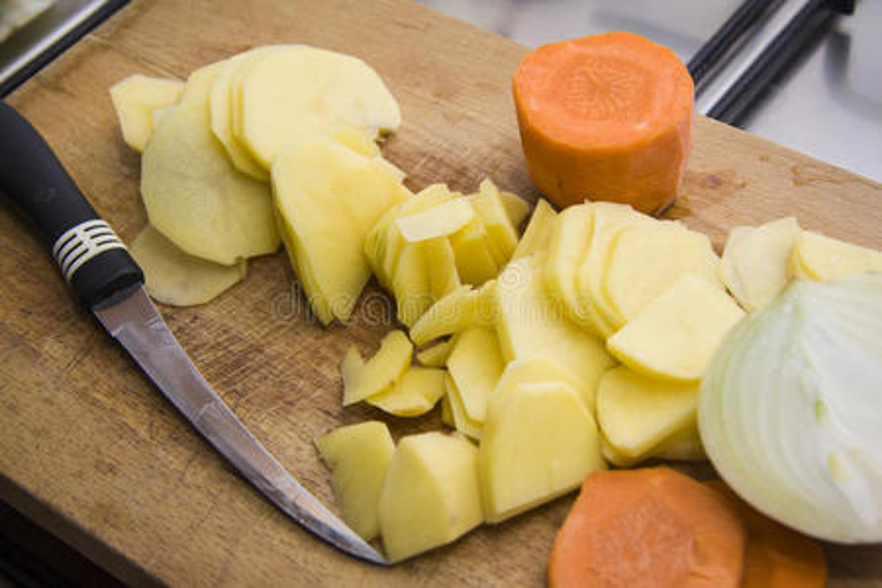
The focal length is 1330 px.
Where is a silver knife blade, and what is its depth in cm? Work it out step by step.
Pixel: (218, 416)
Endpoints: (108, 302), (371, 561)
Span in pixels = sqrt((371 - 108)^2 + (561 - 302)^2) = 369 px
Real span ≈ 9.8 cm
Depth = focal length * real span / span in pixels = 1330 * 9.8 / 369 = 35.3 cm
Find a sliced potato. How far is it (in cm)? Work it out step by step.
Pixel: (202, 187)
Endpoints: (169, 112), (238, 261)
Span in pixels = sqrt((238 - 169)^2 + (261 - 112)^2) = 164 px
Real span ≈ 4.8 cm
Depth = focal length * real span / span in pixels = 1330 * 4.8 / 164 = 38.9 cm
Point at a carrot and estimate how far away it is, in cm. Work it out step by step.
Pixel: (604, 120)
Endpoints: (522, 61), (681, 175)
Span in pixels = sqrt((681 - 522)^2 + (175 - 61)^2) = 196 px
Real span ≈ 5.4 cm
Depth = focal length * real span / span in pixels = 1330 * 5.4 / 196 = 36.6 cm
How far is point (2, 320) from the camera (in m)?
0.38
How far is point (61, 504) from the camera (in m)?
0.35
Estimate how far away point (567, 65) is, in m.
0.37
